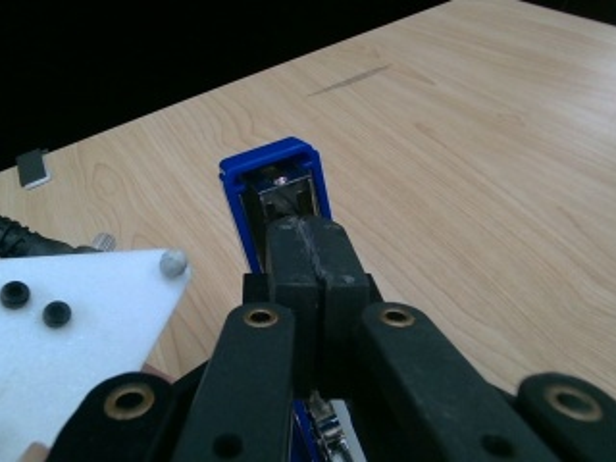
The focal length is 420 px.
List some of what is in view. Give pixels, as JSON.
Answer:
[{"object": "raised lid", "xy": [272, 174]}]

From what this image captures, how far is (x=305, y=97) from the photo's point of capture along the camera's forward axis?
369 mm

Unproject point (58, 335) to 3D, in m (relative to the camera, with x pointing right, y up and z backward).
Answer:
(-0.039, -0.017, -0.062)

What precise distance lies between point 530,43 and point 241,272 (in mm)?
354

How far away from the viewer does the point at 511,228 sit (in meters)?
0.253

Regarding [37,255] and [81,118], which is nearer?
[37,255]

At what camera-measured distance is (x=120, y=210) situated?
28.2 centimetres

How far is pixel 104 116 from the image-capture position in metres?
0.589

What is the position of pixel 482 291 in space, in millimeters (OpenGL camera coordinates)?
(89, -31, -225)

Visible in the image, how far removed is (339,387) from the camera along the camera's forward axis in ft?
0.267

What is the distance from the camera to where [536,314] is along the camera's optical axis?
0.214 metres

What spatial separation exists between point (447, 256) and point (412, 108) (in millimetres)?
153

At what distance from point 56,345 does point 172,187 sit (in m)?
0.247

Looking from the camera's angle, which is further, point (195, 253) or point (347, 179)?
point (347, 179)

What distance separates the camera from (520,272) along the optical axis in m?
0.232

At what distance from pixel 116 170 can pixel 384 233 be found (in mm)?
209

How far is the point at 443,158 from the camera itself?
299mm
